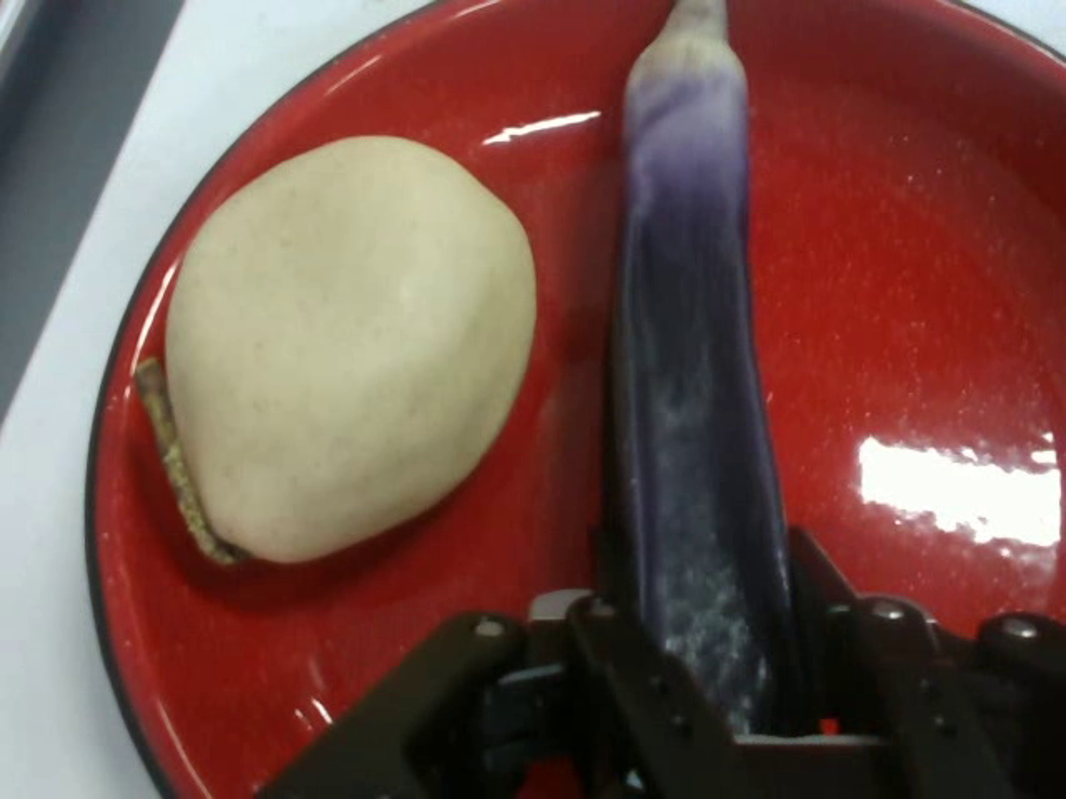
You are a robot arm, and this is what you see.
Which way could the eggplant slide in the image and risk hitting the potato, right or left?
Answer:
left
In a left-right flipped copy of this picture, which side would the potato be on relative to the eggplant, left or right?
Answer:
right
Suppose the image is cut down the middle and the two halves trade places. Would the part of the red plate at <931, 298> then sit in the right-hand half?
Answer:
no
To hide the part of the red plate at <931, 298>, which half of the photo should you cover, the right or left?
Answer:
right
